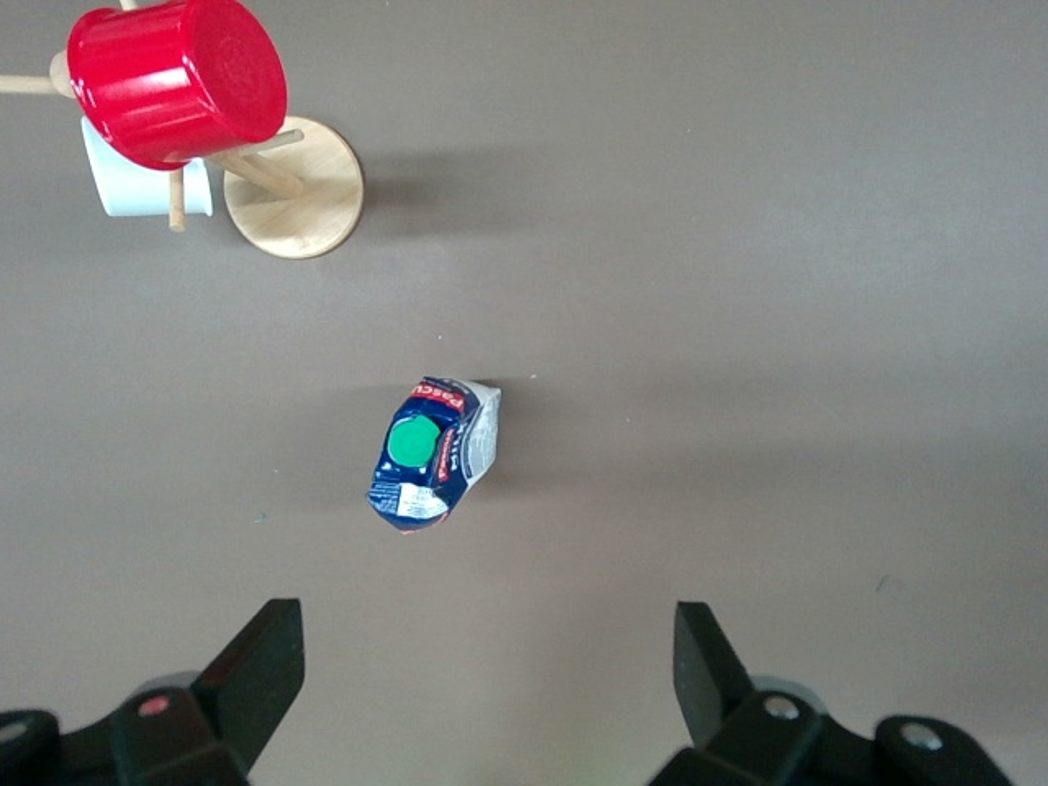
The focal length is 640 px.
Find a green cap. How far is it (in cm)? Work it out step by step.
Pixel: (413, 438)
Endpoints: (404, 466), (420, 416)
Size in the image = √((420 - 404)² + (466 - 416)²) = 52 px
True size ≈ 3.5 cm
Depth = focal length · true size / size in the image = 640 · 3.5 / 52 = 43.1 cm
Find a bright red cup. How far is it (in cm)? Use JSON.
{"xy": [180, 81], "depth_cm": 28.3}
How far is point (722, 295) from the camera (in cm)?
59.7
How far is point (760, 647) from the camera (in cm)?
64.8
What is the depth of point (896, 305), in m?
0.597
